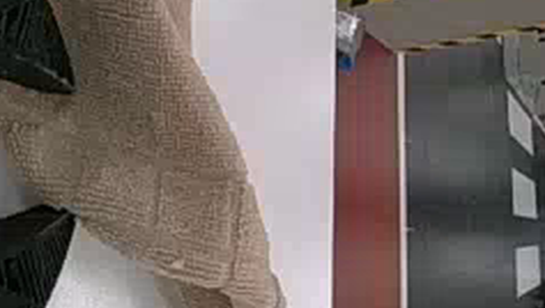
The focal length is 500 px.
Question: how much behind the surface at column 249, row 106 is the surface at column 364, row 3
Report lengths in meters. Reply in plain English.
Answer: Estimated 1.88m.

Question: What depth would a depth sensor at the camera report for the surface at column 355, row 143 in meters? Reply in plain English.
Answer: Roughly 2.48m.

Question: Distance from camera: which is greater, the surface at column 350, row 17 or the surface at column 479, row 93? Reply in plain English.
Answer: Looks like the surface at column 479, row 93.

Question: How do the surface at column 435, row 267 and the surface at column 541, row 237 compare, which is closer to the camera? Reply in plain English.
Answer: It looks like the surface at column 435, row 267 is nearer.

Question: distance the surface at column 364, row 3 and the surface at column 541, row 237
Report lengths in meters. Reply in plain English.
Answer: Roughly 6.75m in a straight line.

